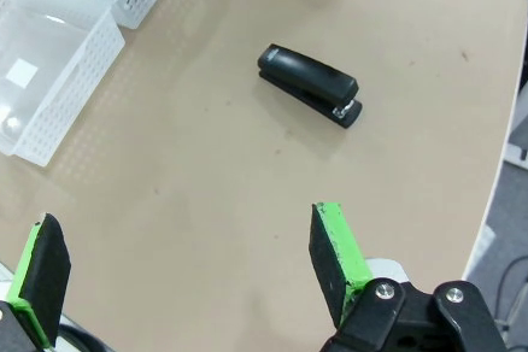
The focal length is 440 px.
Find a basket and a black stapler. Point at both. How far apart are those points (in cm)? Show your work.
Basket: pixel (17, 60), depth ~ 58.5 cm
Black stapler: pixel (315, 82), depth ~ 42.4 cm
Gap in the image plane ~ 39.7 cm
Depth gap = 58.5 - 42.4 = 16.1 cm
Distance = sqrt(gap in the image plane**2 + depth gap**2) = sqrt(39.7**2 + 16.1**2) = 42.8 cm
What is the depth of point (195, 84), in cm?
50.8
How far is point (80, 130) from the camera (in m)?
0.52
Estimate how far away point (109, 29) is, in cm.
50.7
